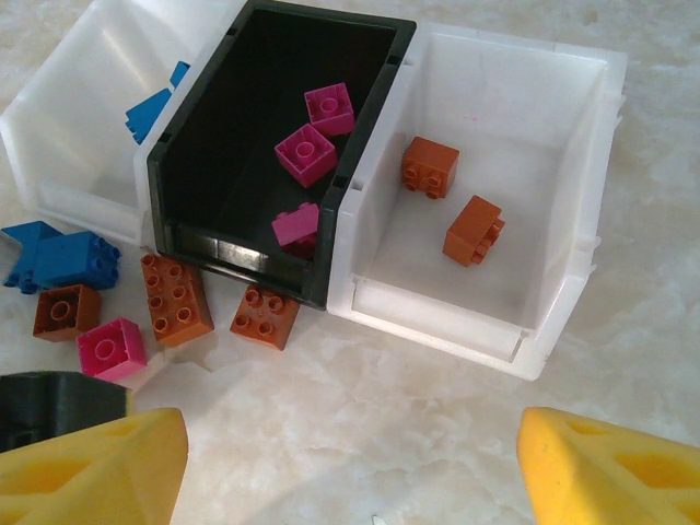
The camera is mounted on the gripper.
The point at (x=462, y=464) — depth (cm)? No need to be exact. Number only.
24
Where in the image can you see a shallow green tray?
Not in this picture.
